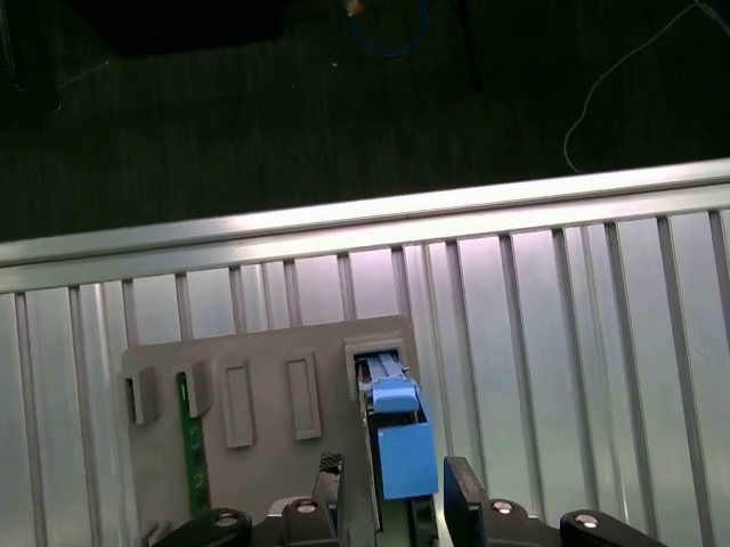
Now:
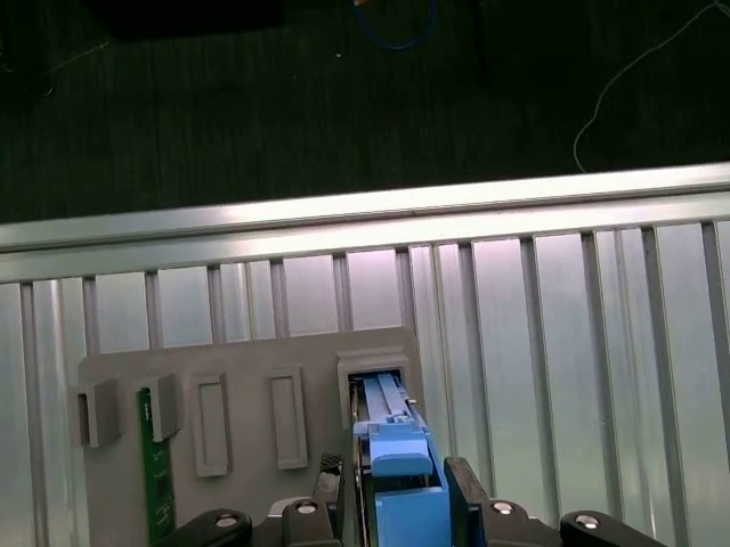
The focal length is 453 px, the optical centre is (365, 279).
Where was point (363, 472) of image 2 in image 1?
[367, 415]
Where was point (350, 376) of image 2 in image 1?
[355, 356]
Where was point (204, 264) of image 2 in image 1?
[226, 266]
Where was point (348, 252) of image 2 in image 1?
[350, 252]
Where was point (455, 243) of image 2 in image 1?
[443, 241]
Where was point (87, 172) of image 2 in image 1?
[97, 184]
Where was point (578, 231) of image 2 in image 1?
[549, 228]
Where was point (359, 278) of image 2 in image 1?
[361, 274]
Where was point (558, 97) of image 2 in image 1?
[547, 98]
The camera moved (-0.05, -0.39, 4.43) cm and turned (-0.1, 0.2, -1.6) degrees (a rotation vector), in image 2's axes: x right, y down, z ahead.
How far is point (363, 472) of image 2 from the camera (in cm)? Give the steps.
Match in image 1: (367, 415)
Lens distortion: small
With the camera's turn undone = (367, 415) rotated by (0.1, -0.2, 1.6) degrees = (362, 414)
Disparity in y = 414 - 472 = -58 px
Pixels from centre = 414 - 279 = 135 px
Depth = (focal length * move down - pixels from centre * move ahead) / disparity = (453 * (-0.39) - 135 * 4.43) / (-58) = (-176.67 - 598.05) / (-58) = -774.72 / (-58) = 13.4 cm
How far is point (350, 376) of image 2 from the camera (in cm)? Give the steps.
Match in image 1: (355, 356)
Lens distortion: small
With the camera's turn undone = (355, 356) rotated by (0.1, -0.2, 1.6) degrees = (351, 355)
Disparity in y = 355 - 376 = -21 px
Pixels from centre = 355 - 279 = 76 px
Depth = (focal length * move down - pixels from centre * move ahead) / disparity = (453 * (-0.39) - 76 * 4.43) / (-21) = (-176.67 - 336.68) / (-21) = -513.35 / (-21) = 24.4 cm
